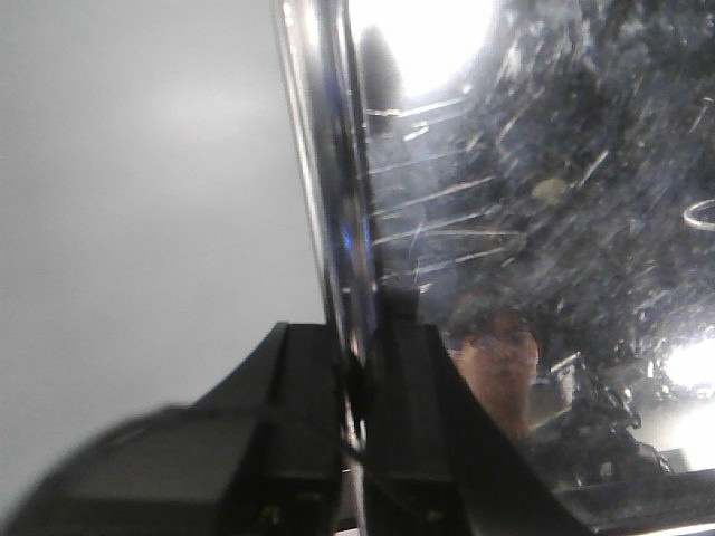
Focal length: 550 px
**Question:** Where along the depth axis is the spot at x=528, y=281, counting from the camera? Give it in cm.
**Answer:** 13.9 cm.

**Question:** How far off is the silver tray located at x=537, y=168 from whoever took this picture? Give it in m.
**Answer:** 0.129 m.

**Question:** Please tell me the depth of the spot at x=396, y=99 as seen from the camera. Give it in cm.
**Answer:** 12.8 cm.

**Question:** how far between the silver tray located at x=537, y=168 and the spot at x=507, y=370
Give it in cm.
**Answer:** 5.4 cm.

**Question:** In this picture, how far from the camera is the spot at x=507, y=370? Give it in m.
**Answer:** 0.147 m.

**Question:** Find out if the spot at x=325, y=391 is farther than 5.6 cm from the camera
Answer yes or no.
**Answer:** Yes.

